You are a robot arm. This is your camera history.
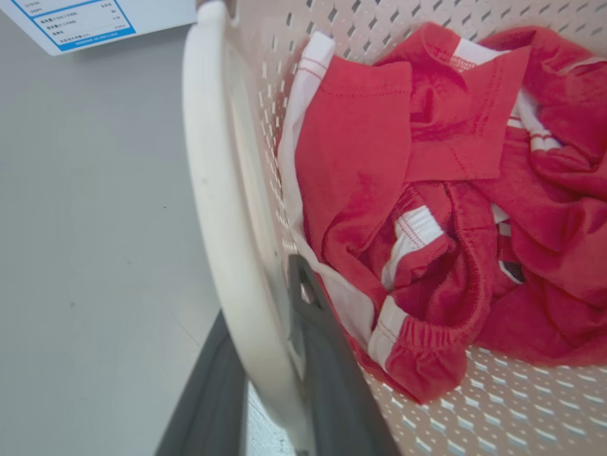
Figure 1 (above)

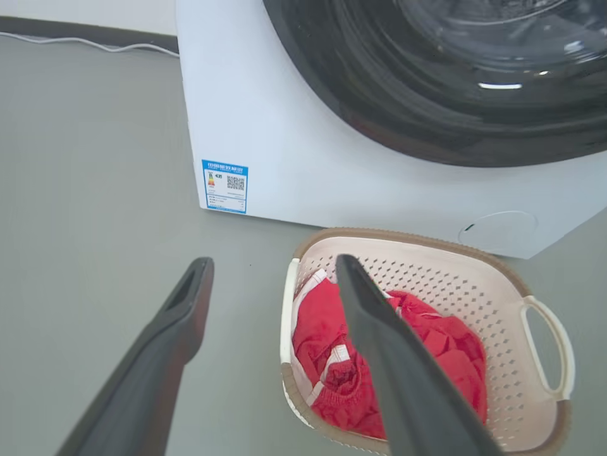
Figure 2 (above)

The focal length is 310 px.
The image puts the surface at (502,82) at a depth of 32.4 centimetres.
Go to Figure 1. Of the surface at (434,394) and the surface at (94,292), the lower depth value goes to the surface at (434,394).
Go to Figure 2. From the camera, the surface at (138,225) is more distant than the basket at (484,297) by 7.4 centimetres.
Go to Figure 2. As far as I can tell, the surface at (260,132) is 38.1 centimetres from the camera.
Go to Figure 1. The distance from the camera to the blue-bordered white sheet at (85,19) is 20.0 centimetres.
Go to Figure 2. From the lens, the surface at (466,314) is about 44.0 centimetres away.
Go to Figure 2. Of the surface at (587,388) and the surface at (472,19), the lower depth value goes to the surface at (472,19).
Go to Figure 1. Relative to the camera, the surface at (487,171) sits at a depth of 17.6 centimetres.
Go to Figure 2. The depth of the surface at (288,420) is 36.8 centimetres.
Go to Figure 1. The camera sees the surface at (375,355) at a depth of 17.0 centimetres.
